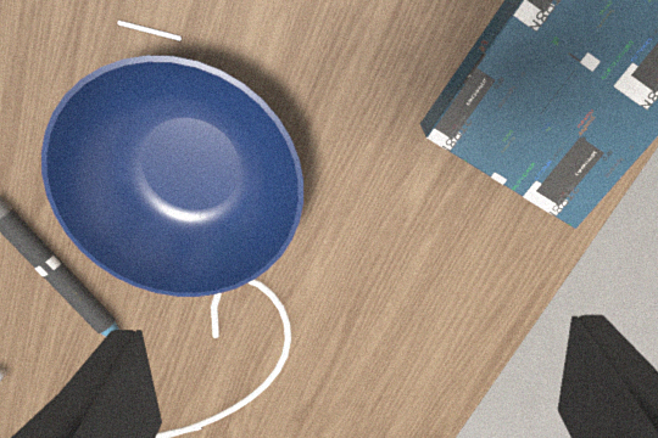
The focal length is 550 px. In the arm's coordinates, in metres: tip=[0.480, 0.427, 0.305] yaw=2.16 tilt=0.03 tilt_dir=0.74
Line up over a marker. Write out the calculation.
Marker: pixel (48, 264)
Where the gripper would land: (345, 88)
Error right in the image ≈ -0.200 m
Error up in the image ≈ -0.107 m
Image right, in the arm's axes = (cos(yaw), sin(yaw)) = (cos(2.16), sin(2.16)) = (-0.556, 0.831)
Image up, in the arm's axes = (-sin(yaw), cos(yaw)) = (-0.831, -0.556)
Move = error right * image right + error up * image up = -0.200 * (-0.556, 0.831) + (-0.107) * (-0.831, -0.556) = (0.200, -0.107) m
New position = tip + move = (0.480, 0.427) + (0.200, -0.107) = (0.680, 0.320) m
Length of the move = sqrt(0.200^2 + (-0.107)^2) = 0.227 m
Lined up already (within 0.02 m)? 0.227 >= 0.02, so no
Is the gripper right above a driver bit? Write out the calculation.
Driver bit: pixel (149, 29)
Where the gripper would land: (345, 88)
Error right in the image ≈ -0.110 m
Error up in the image ≈ 0.037 m
Image right, in the arm's axes = (cos(yaw), sin(yaw)) = (cos(2.16), sin(2.16)) = (-0.556, 0.831)
Image up, in the arm's axes = (-sin(yaw), cos(yaw)) = (-0.831, -0.556)
Move = error right * image right + error up * image up = -0.110 * (-0.556, 0.831) + 0.037 * (-0.831, -0.556) = (0.030, -0.112) m
New position = tip + move = (0.480, 0.427) + (0.030, -0.112) = (0.510, 0.315) m
Length of the move = sqrt(0.030^2 + (-0.112)^2) = 0.116 m
Lined up (within 0.02 m)? 0.116 >= 0.02, so no
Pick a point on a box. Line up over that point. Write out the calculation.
Box: pixel (576, 91)
Where the gripper would land: (345, 88)
Error right in the image ≈ 0.127 m
Error up in the image ≈ 0.001 m
Image right, in the arm's axes = (cos(yaw), sin(yaw)) = (cos(2.16), sin(2.16)) = (-0.556, 0.831)
Image up, in the arm's axes = (-sin(yaw), cos(yaw)) = (-0.831, -0.556)
Move = error right * image right + error up * image up = 0.127 * (-0.556, 0.831) + 0.001 * (-0.831, -0.556) = (-0.071, 0.105) m
New position = tip + move = (0.480, 0.427) + (-0.071, 0.105) = (0.409, 0.532) m
Length of the move = sqrt((-0.071)^2 + 0.105^2) = 0.127 m
Lined up already (within 0.02 m)? 0.127 >= 0.02, so no
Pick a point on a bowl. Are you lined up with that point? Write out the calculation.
Bowl: pixel (172, 175)
Where the gripper would land: (345, 88)
Error right in the image ≈ -0.110 m
Error up in the image ≈ -0.050 m
Image right, in the arm's axes = (cos(yaw), sin(yaw)) = (cos(2.16), sin(2.16)) = (-0.556, 0.831)
Image up, in the arm's axes = (-sin(yaw), cos(yaw)) = (-0.831, -0.556)
Move = error right * image right + error up * image up = -0.110 * (-0.556, 0.831) + (-0.050) * (-0.831, -0.556) = (0.103, -0.064) m
New position = tip + move = (0.480, 0.427) + (0.103, -0.064) = (0.583, 0.363) m
Length of the move = sqrt(0.103^2 + (-0.064)^2) = 0.121 m
Lined up (within 0.02 m)? 0.121 >= 0.02, so no
